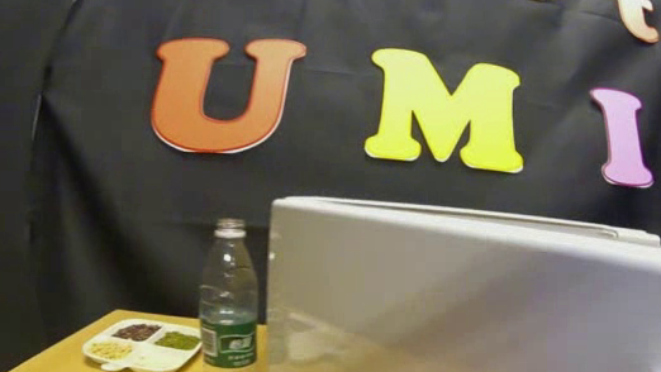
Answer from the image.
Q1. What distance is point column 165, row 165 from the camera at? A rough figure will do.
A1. 73 cm

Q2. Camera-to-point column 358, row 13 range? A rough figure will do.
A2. 83 cm

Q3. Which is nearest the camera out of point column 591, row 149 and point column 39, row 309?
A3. point column 39, row 309

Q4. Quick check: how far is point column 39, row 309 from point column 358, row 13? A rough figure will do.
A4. 96 cm

